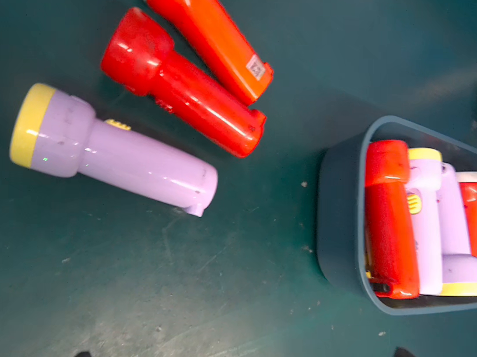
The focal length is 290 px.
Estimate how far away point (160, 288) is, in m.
0.217
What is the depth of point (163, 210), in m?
0.222
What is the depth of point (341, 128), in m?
0.318
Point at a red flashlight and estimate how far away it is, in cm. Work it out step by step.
Pixel: (140, 62)
Opposite edges: (114, 34), (253, 149)
Apparent span = sqrt((253 - 114)**2 + (149 - 34)**2) = 180 px
True span ~ 11.7 cm
Distance = focal length * true span / apparent span = 290 * 11.7 / 180 = 18.9 cm
